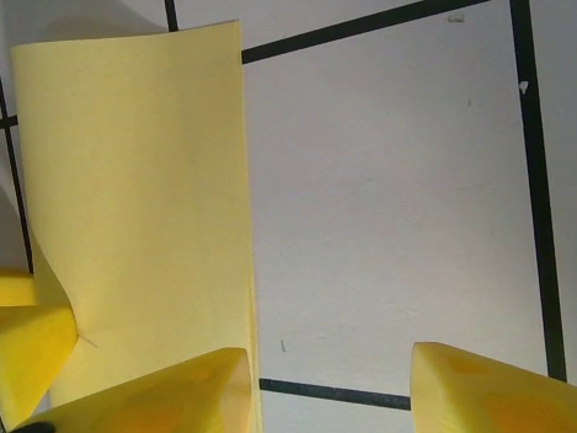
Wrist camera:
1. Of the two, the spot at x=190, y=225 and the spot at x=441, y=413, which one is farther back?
spot at x=190, y=225
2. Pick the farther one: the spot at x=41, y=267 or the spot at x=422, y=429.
spot at x=41, y=267
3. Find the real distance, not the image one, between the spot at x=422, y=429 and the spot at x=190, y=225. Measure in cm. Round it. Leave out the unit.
10
